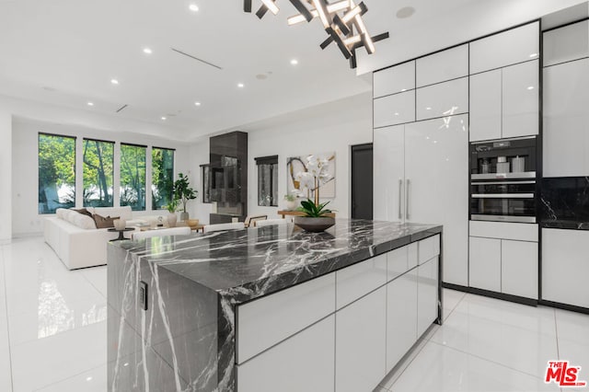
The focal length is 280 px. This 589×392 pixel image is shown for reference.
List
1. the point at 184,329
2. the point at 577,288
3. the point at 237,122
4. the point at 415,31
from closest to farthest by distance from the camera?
1. the point at 184,329
2. the point at 577,288
3. the point at 415,31
4. the point at 237,122

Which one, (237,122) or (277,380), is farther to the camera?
(237,122)

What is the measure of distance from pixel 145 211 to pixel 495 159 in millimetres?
9726

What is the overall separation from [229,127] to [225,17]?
417cm

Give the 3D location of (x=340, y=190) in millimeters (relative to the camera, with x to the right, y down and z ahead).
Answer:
(990, -108, 5930)

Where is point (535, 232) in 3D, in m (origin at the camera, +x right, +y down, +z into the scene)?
(2.55, 0.38, 2.95)

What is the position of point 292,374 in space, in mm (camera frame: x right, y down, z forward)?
(-8, 652, 1015)

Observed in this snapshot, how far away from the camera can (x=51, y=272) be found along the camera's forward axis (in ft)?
13.6

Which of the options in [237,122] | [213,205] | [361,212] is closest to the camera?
[361,212]

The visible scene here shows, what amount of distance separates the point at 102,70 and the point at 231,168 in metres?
3.73

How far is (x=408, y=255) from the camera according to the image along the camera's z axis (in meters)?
1.91

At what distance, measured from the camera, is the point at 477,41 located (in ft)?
10.7

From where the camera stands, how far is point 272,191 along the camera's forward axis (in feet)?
23.9

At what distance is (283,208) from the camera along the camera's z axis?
6.99m

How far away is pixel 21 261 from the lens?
479 cm

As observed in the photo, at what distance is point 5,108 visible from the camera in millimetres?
6422

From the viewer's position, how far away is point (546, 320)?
2641 millimetres

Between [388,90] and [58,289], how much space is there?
5056mm

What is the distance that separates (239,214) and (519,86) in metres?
6.53

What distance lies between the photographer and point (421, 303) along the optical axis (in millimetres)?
2139

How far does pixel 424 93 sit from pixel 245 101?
440 centimetres

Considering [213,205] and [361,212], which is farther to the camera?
[213,205]

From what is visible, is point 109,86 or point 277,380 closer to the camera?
point 277,380
